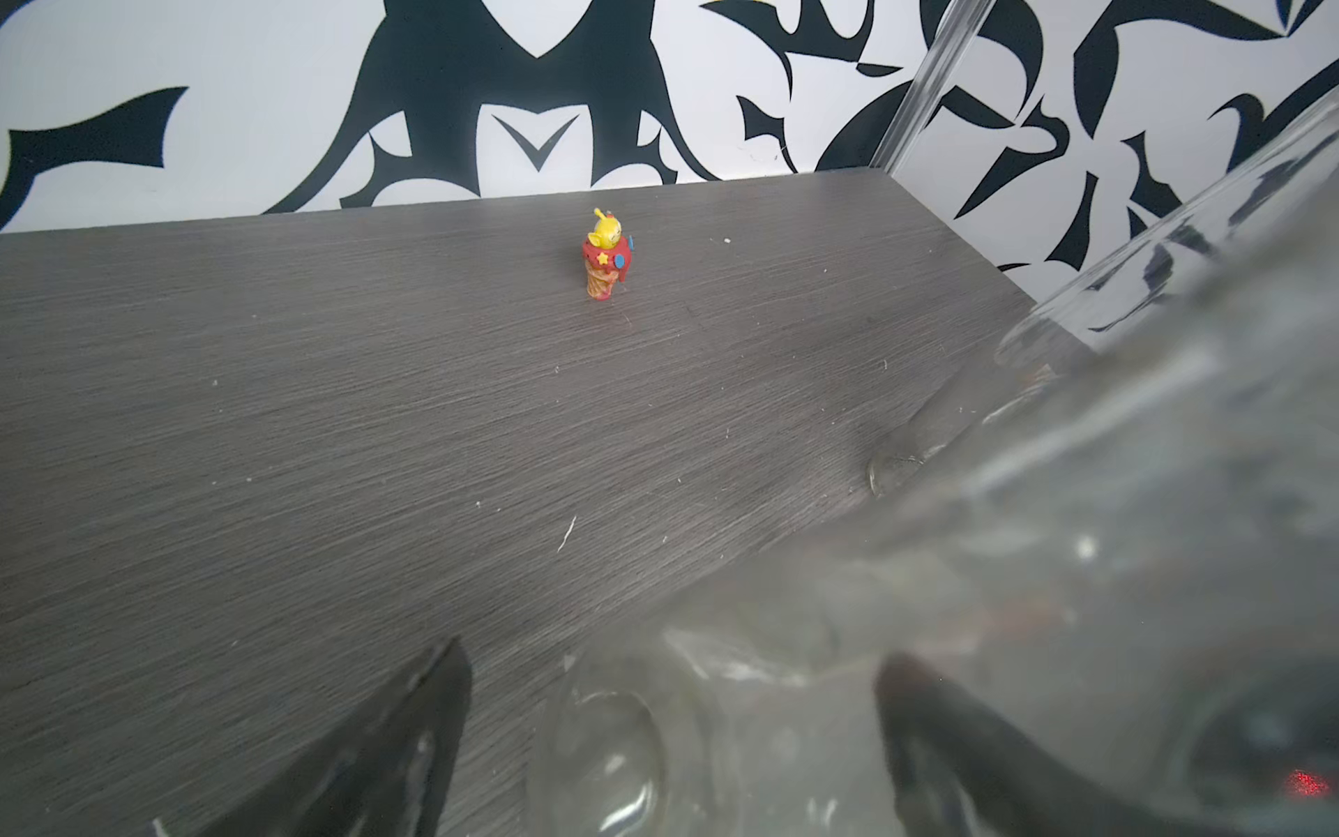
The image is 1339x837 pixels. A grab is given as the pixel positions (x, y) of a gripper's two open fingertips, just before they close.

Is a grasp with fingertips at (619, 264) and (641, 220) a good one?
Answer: No

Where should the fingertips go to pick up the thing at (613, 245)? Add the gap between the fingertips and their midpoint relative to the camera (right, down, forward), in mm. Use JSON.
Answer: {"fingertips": [[573, 244], [640, 271]], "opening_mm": 59, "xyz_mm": [-62, -111, 386]}

